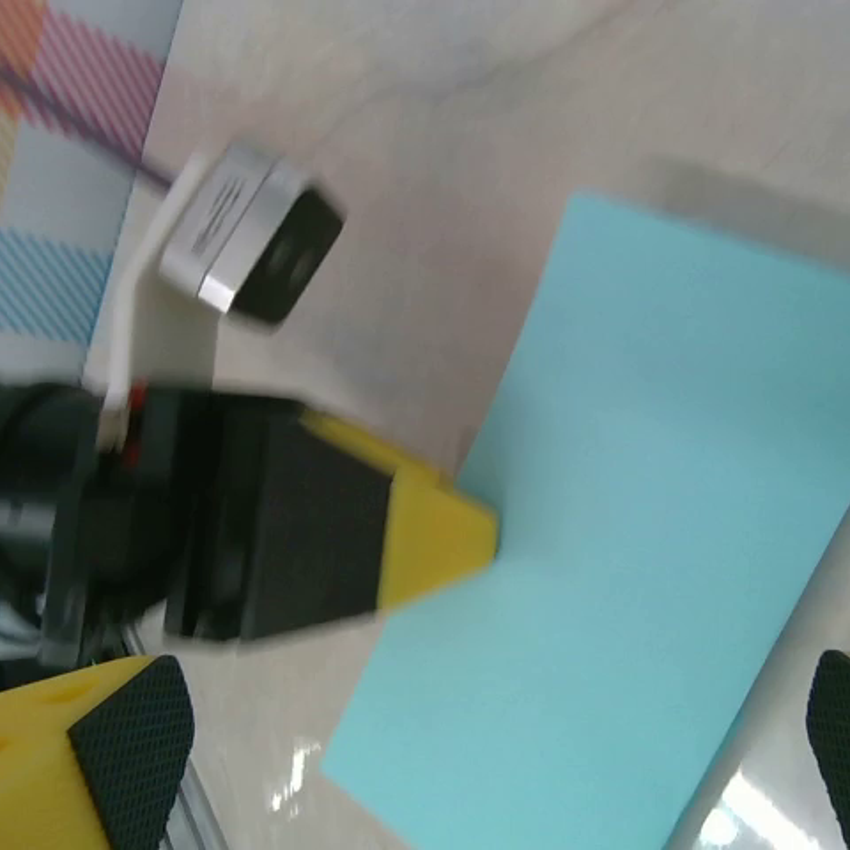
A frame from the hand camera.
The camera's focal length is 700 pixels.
The lateral move that lines the hand up with the paper at (x=705, y=385) is 5 cm to the right.
In the pointing direction, the distance still to close between the jaws and the paper at (x=705, y=385) is 9 cm.
